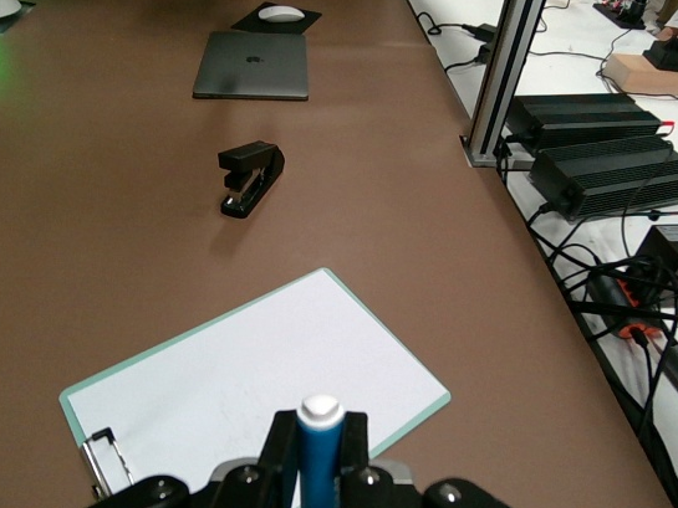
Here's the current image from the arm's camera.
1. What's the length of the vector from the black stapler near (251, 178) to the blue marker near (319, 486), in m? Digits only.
0.563
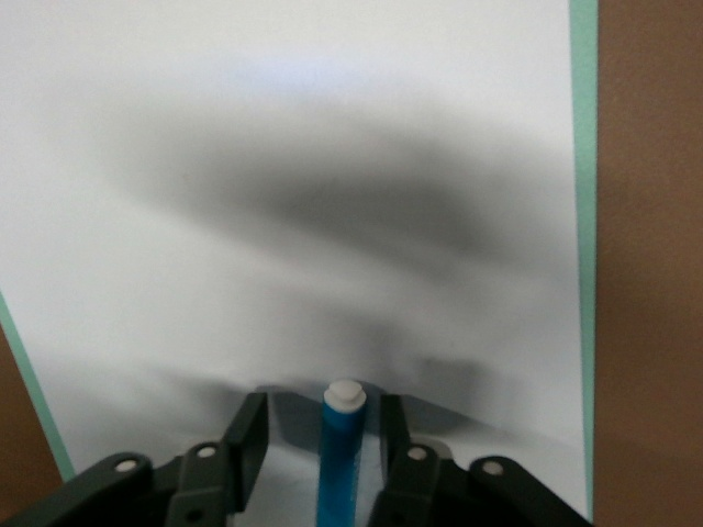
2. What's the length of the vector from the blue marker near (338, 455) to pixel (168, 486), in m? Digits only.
0.064
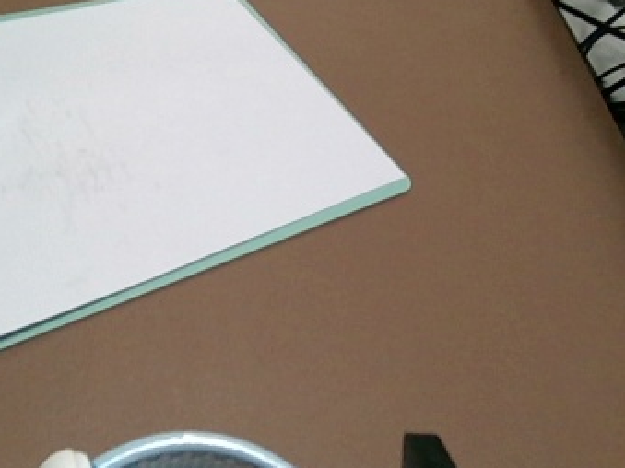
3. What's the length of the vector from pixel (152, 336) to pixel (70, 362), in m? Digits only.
0.037
